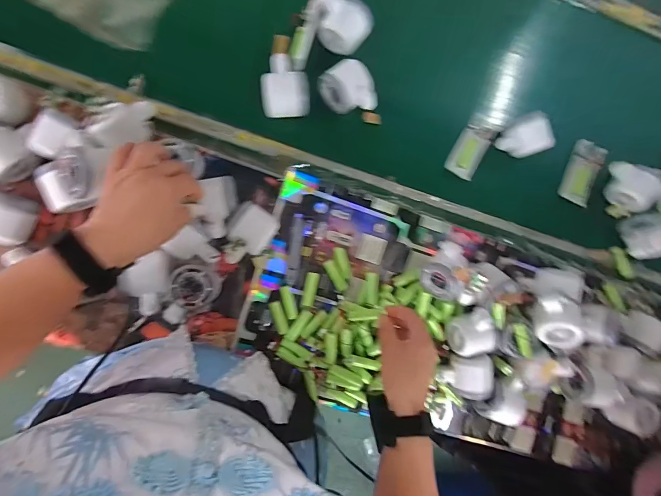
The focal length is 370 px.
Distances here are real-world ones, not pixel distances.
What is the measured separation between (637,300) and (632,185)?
19.1 cm

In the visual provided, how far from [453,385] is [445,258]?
0.627ft

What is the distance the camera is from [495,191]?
2.007 feet

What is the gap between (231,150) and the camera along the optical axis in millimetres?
528

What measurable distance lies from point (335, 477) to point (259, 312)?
917mm

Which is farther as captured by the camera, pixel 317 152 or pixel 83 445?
pixel 317 152

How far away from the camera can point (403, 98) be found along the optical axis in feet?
1.900

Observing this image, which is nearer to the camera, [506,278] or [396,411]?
[396,411]

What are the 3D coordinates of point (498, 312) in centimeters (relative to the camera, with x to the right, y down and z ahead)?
(24.1, 9.2, 53.3)

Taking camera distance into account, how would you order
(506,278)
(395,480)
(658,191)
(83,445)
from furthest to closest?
(658,191) > (506,278) > (395,480) > (83,445)

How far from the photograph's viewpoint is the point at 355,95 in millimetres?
516

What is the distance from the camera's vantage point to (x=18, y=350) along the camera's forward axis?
0.290 m

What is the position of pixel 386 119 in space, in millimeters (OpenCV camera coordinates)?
(90, -206, 589)

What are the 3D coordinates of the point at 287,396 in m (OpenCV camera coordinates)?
(-0.053, 0.181, 0.450)

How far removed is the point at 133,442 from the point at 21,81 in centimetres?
51.4

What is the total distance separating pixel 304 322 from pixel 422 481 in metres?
0.240

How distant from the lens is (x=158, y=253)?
0.463 metres

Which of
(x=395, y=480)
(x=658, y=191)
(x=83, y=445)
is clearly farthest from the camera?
(x=658, y=191)

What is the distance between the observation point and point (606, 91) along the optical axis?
2.881 feet

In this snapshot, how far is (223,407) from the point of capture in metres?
0.331

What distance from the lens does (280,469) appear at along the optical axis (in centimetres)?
20.7

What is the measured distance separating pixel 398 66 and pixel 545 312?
42.3 cm

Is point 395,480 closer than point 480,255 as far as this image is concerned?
Yes
